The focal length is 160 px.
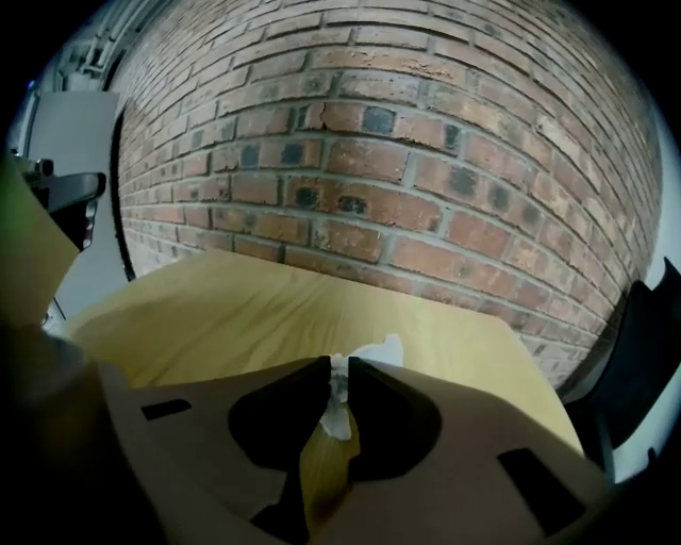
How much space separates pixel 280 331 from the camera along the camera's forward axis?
0.495 ft

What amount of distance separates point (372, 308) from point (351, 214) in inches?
5.38

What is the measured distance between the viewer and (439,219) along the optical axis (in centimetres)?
19.9

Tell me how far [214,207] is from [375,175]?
321 mm

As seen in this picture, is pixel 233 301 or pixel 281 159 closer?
pixel 233 301

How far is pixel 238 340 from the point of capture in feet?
0.432

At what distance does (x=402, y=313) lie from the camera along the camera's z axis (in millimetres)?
205

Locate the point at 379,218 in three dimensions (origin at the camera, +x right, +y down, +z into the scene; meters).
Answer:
(0.056, -0.084, 0.219)

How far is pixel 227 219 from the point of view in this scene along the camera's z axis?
0.277 m

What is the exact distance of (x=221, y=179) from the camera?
0.243 m

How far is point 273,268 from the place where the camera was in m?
0.264

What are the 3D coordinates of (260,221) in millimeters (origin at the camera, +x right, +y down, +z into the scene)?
(-144, -99, 263)

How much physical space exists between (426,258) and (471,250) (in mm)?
74

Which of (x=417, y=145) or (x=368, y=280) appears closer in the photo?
(x=417, y=145)

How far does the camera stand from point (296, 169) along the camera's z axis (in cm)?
21.4

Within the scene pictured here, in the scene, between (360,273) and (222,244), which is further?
(222,244)

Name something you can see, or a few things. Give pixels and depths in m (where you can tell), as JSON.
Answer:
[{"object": "tabletop", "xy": [265, 309], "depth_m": 0.174}, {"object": "crumpled white tissue", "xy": [374, 351]}]

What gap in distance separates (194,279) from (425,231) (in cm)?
34.9
